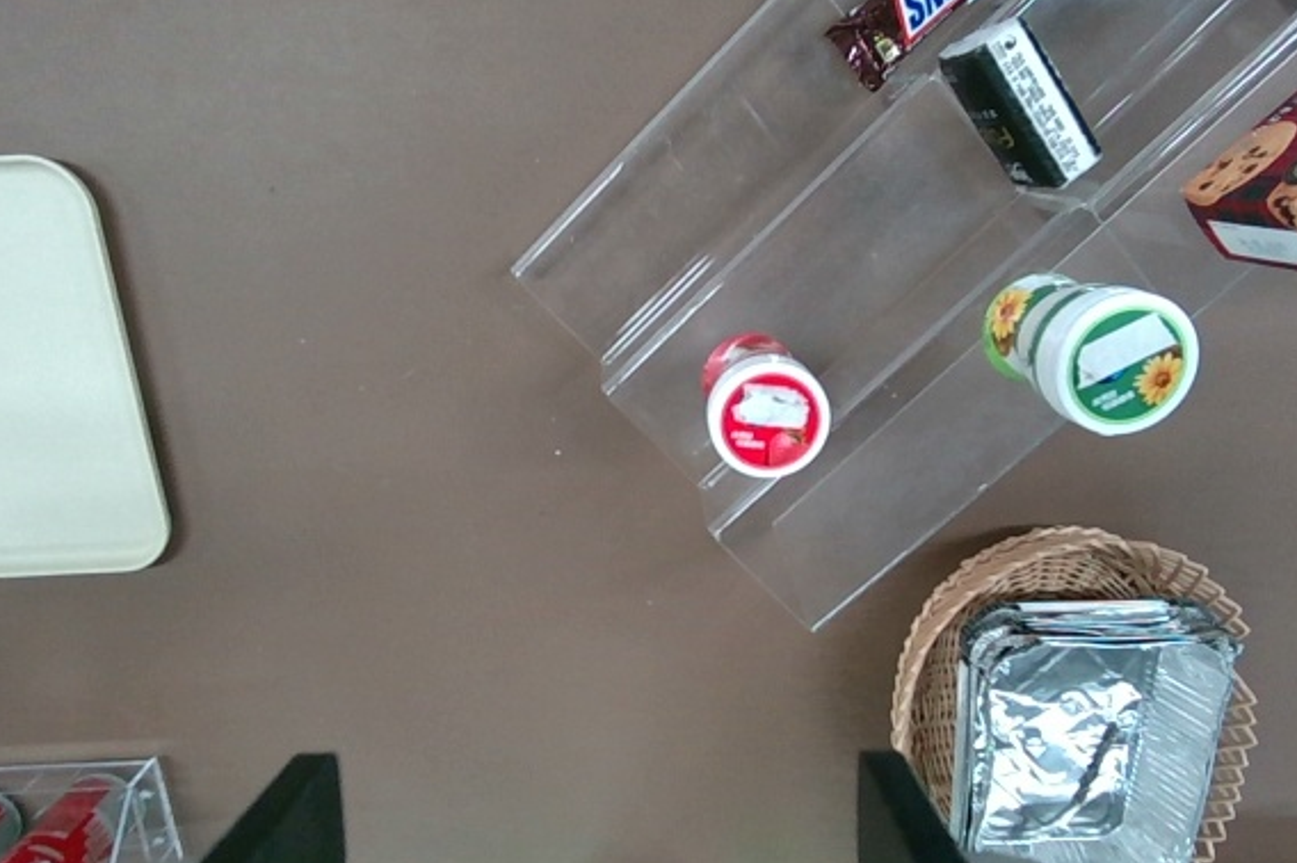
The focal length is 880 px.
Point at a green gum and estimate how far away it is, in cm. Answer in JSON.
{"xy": [1115, 357], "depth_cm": 32.5}
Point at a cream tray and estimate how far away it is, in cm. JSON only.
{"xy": [12, 361], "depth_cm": 55.1}
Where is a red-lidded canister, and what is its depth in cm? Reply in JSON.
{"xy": [768, 405], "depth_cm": 39.4}
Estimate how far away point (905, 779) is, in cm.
12.3
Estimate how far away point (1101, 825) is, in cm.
58.5
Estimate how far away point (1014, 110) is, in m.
0.38
